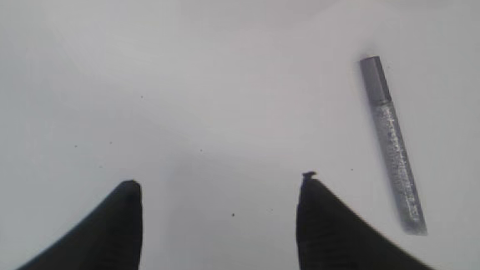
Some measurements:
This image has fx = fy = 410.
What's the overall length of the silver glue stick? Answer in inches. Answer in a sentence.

Measured end to end, the silver glue stick is approximately 4.9 in.

